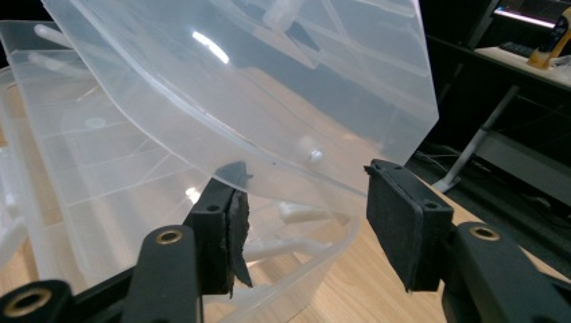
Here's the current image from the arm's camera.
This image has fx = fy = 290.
What's the length of the vector from the spot at (358, 273) to the spot at (365, 284) (centimeters)?
=> 1.2 cm
camera to the spot at (455, 146) distance pls
Give it in centimeters.
=> 188.4 cm
If I'm looking through this camera, how far away is the spot at (377, 280) (centimeters)?
=> 29.8 cm
So is the spot at (365, 284) further from the camera than 70 cm, would you say? Reply YES or NO.
=> NO
